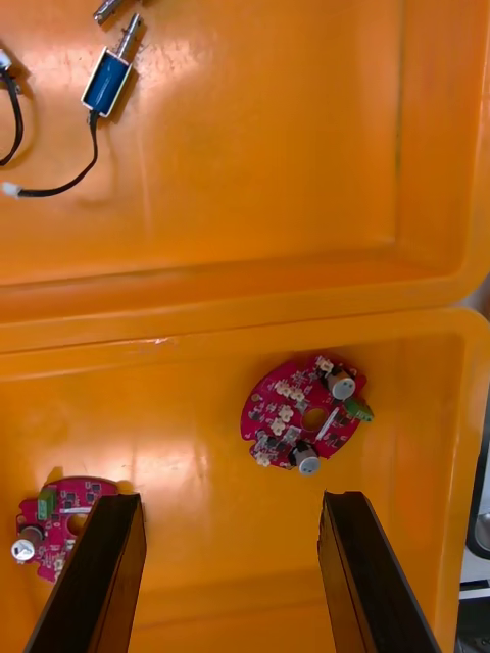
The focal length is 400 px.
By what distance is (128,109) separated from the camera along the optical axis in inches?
8.67

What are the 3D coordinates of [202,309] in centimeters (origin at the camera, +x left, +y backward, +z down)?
(1.6, -19.2, -0.3)

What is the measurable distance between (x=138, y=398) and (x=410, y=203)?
0.21 metres

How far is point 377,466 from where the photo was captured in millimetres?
309

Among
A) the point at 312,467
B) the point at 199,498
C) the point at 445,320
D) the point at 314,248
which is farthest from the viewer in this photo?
the point at 199,498

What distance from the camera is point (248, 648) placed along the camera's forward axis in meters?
0.33

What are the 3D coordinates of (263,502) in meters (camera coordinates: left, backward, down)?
(-0.022, -0.310, 0.144)

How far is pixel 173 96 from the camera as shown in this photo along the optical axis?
220mm

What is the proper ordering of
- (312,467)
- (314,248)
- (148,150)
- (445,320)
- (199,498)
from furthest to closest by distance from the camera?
(199,498) > (312,467) > (314,248) > (148,150) > (445,320)

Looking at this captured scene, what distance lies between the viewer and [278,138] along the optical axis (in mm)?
231

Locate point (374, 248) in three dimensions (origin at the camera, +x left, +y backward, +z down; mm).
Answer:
(-88, -253, -43)

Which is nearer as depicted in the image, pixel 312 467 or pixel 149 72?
pixel 149 72

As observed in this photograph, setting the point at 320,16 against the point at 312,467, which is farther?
the point at 312,467

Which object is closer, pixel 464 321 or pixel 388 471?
pixel 464 321

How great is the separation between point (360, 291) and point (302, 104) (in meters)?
0.11

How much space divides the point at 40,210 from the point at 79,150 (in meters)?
0.04

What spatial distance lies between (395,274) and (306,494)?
0.633ft

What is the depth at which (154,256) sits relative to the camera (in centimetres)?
24.6

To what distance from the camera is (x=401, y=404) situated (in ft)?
0.94

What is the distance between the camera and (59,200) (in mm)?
232

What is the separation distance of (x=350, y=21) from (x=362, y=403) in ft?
0.76

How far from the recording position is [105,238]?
241 mm

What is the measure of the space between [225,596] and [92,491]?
15.5 cm
